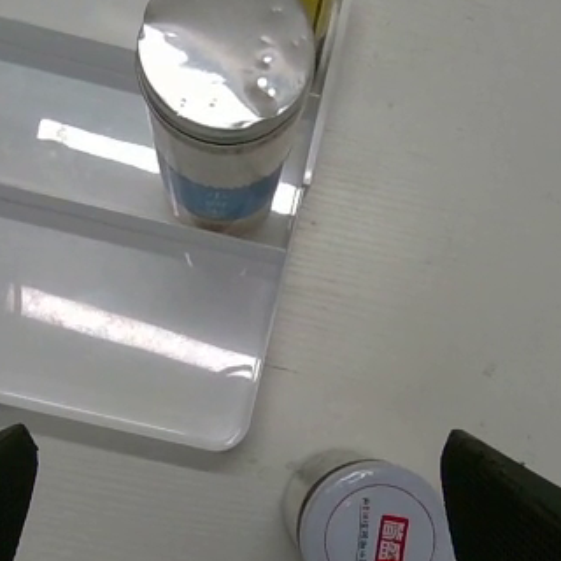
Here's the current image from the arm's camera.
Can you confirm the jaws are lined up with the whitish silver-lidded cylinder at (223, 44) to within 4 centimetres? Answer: yes
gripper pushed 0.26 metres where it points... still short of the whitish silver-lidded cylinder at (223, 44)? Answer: no
